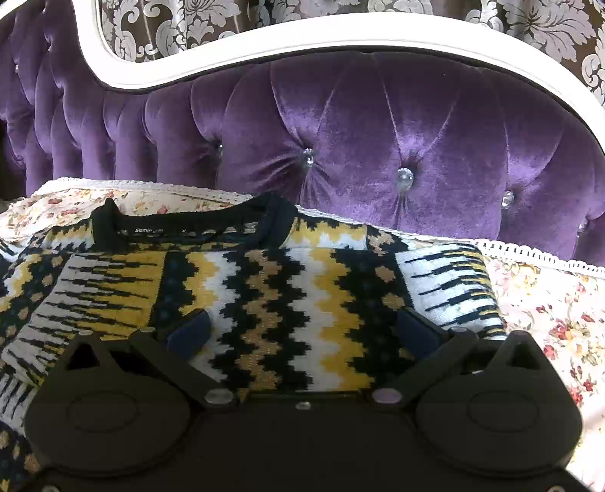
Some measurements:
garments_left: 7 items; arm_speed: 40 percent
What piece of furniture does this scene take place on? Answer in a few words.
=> A bed
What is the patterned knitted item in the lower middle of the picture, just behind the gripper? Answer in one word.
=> Sweater
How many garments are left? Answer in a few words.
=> 7 items
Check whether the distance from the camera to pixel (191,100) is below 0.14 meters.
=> No.
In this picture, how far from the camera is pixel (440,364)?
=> It's 0.065 meters away.
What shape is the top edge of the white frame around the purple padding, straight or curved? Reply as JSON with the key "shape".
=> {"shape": "curved"}
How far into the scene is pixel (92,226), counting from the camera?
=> Depth: 0.212 meters.
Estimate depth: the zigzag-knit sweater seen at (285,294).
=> The depth is 0.142 meters.
